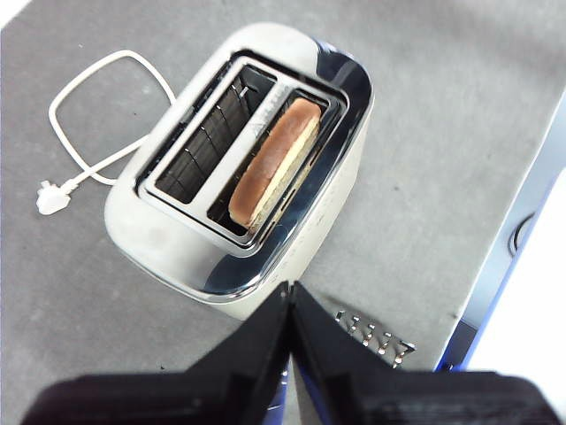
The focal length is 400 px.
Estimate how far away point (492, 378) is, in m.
0.056
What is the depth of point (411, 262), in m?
0.477
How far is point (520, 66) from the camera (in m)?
0.558
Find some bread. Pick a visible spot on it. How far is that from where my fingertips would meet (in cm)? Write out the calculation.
Where the fingertips would meet: at (292, 309), depth: about 12.3 cm
Bread: at (275, 163), depth: about 27.6 cm
Forward = object depth - fingertip depth = 27.6 - 12.3 = 15.3 cm
Right of the fingertips: about -1.1 cm
Down from the fingertips: about -6.4 cm
Straight-line distance = sqrt(forward^2 + right^2 + down^2) = sqrt(15.3^2 + (-1.1)^2 + (-6.4)^2) = 16.6 cm
